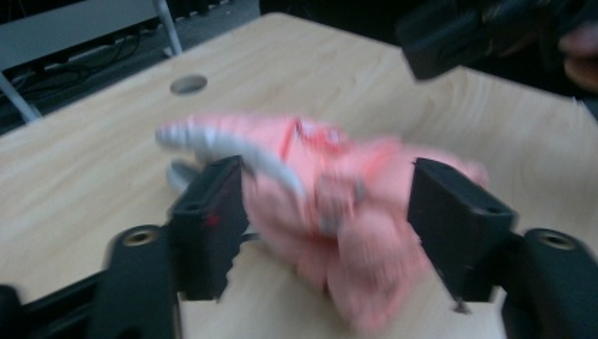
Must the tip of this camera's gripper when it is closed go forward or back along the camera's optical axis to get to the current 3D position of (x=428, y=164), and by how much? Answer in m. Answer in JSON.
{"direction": "back", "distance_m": 0.018}

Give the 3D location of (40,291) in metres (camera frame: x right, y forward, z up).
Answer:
(-0.189, 0.222, -0.089)

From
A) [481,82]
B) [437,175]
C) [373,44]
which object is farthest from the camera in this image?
[373,44]

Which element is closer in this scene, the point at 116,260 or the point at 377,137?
the point at 116,260

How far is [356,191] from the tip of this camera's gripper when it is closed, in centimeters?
5.5

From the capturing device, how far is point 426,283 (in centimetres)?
21.4

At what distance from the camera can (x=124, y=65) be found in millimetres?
1684

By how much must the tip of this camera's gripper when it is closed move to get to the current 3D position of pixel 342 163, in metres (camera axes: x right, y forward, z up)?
(0.015, 0.064, 0.011)

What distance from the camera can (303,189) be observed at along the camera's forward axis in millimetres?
173

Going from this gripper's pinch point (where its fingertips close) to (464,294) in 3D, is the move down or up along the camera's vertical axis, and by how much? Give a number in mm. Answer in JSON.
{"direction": "down", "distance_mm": 24}

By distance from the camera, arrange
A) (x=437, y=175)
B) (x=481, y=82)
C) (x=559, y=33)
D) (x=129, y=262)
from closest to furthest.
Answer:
(x=129, y=262) < (x=437, y=175) < (x=559, y=33) < (x=481, y=82)

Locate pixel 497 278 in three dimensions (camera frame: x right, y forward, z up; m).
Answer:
(0.048, 0.074, -0.026)

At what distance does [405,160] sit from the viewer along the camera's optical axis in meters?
0.175

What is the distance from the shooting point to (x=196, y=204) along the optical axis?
7.4 centimetres

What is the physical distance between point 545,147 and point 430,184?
295 mm

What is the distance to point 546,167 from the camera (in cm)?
28.1

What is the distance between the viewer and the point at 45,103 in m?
1.462

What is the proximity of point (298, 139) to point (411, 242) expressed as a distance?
0.286ft

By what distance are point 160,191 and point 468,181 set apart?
0.871ft

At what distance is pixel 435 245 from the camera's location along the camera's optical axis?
87mm

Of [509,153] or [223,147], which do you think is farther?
[509,153]

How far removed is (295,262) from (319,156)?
0.263 feet

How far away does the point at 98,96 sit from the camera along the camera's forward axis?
398mm

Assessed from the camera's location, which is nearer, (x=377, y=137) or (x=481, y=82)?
(x=377, y=137)

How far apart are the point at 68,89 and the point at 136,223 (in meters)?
1.706

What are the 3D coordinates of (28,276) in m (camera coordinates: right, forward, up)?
(-0.205, 0.231, -0.080)

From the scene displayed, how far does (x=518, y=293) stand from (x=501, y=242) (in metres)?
0.011
